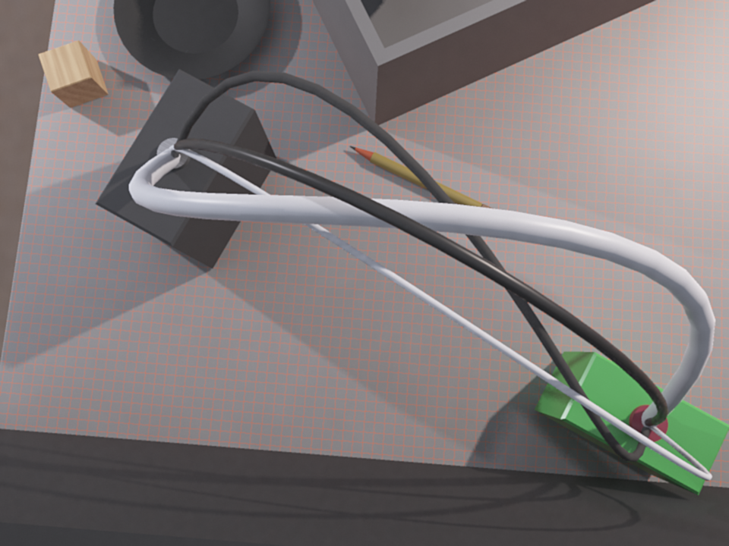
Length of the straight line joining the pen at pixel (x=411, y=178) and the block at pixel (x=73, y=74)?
301 mm.

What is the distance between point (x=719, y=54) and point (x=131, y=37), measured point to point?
532 mm.

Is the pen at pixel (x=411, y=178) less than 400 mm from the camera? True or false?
False.

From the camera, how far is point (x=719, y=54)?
562 mm.

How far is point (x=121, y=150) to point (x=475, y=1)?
350 mm.

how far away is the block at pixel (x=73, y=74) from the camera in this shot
519 mm.

